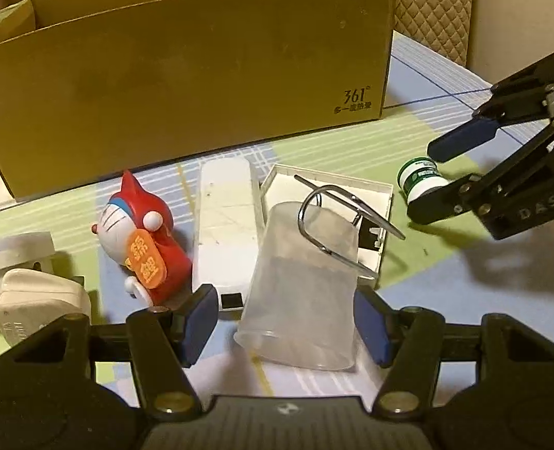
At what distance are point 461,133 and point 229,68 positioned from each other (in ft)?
0.544

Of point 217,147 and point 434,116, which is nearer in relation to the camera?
point 217,147

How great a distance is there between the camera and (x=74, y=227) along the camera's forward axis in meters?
0.246

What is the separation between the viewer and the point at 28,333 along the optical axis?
0.155m

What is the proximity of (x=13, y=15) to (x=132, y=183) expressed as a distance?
25.5 cm

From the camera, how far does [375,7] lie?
25.1 centimetres

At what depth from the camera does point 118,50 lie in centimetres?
21.5

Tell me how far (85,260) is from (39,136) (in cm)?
9.9

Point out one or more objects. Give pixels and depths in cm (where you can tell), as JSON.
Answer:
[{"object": "open cardboard box", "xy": [174, 87], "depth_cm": 24.9}, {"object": "long white case", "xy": [227, 226], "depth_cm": 20.9}, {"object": "clear plastic cup", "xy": [297, 283]}, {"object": "white plug", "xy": [39, 298], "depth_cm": 15.1}, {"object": "bent wire stand", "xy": [302, 222]}]

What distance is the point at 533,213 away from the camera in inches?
5.64

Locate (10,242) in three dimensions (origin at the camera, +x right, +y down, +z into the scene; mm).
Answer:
(-135, 11, 161)

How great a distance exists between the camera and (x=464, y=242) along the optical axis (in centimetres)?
22.6

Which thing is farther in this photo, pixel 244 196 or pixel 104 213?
pixel 244 196

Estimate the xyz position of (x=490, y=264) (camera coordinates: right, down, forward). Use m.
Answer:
(0.132, 0.026, 0.212)

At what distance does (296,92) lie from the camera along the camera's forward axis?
0.286m

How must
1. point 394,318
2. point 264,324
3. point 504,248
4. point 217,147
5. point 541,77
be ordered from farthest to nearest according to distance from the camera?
point 217,147 > point 504,248 > point 541,77 > point 264,324 > point 394,318

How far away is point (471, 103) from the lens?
0.362 m

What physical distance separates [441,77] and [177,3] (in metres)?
0.332
